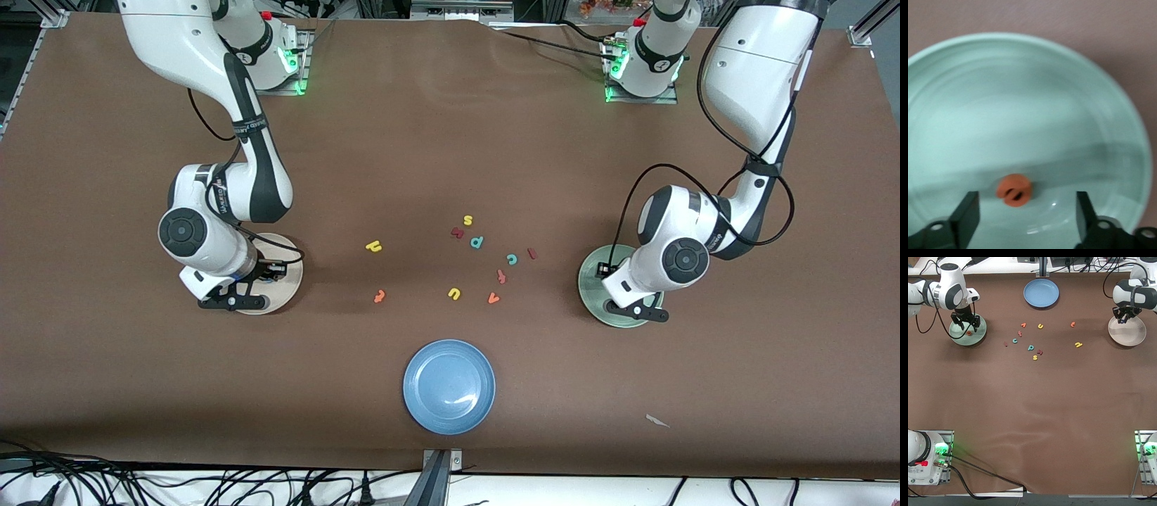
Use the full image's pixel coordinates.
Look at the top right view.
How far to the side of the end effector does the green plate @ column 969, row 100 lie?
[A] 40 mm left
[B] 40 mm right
A
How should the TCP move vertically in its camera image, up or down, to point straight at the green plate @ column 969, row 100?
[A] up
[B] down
A
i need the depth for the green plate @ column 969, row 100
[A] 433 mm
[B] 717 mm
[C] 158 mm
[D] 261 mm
C
